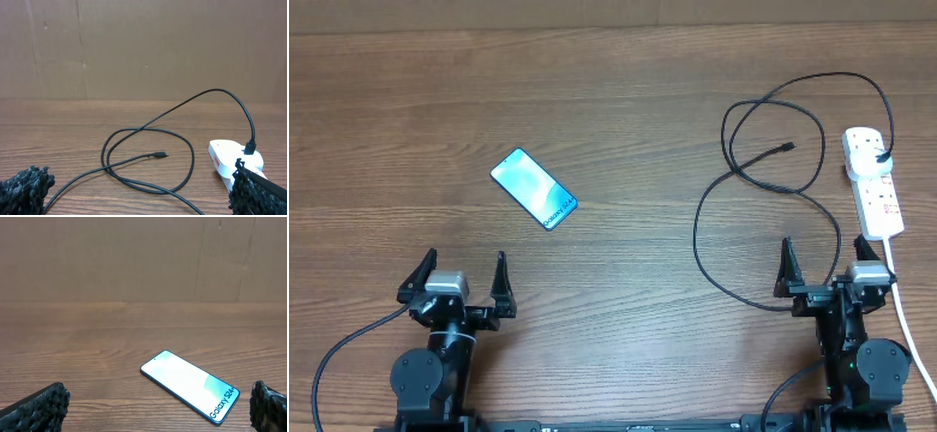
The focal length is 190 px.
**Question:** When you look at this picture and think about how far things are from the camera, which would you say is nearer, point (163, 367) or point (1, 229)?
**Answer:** Point (163, 367).

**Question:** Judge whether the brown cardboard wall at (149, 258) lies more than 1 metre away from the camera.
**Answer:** No.

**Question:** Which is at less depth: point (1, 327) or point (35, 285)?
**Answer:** Point (1, 327).

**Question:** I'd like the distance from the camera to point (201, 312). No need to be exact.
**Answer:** 0.55 metres.

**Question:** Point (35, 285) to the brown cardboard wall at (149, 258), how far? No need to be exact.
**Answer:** 0.35 metres.

